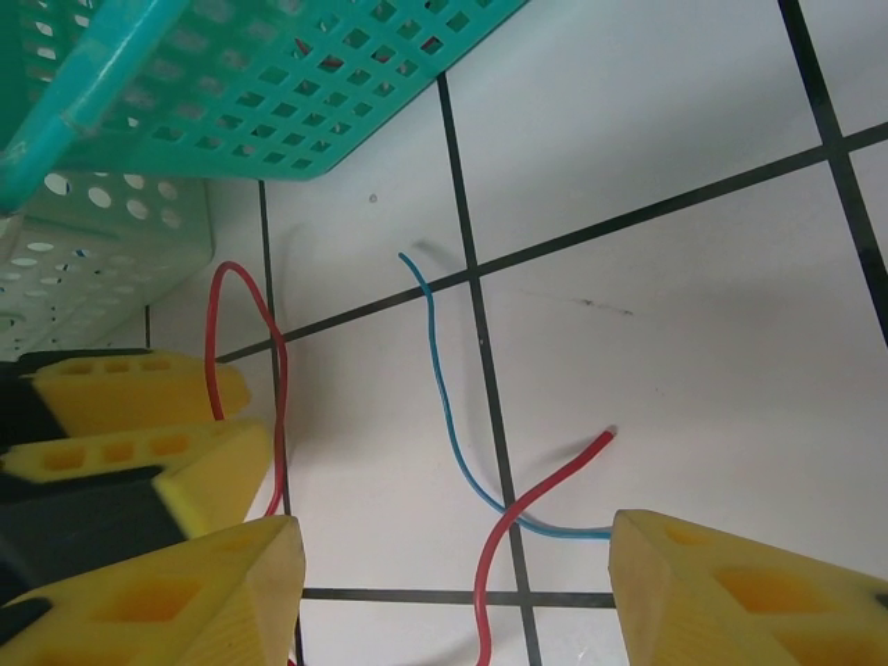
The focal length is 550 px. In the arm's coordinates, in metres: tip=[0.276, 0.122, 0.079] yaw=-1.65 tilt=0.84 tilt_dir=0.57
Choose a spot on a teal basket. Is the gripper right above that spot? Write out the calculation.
Teal basket: pixel (254, 89)
Going straight down, the gripper lands at: (598, 498)
Gap right in the picture ≈ -0.065 m
Gap up in the picture ≈ 0.113 m
Picture right, in the arm's axes = (cos(yaw), sin(yaw)) = (cos(-1.65), sin(-1.65)) = (-0.079, -0.997)
Picture up, in the arm's axes = (-sin(yaw), cos(yaw)) = (0.997, -0.079)
Move = gap right × picture right + gap up × picture up = -0.065 × (-0.079, -0.997) + 0.113 × (0.997, -0.079) = (0.118, 0.056) m
Goal = tip + move = (0.276, 0.122) + (0.118, 0.056) = (0.394, 0.178) m
Distance to move = √(0.118² + 0.056²) = 0.131 m
Lined up (within 0.02 m)? 0.131 ≥ 0.02, so no
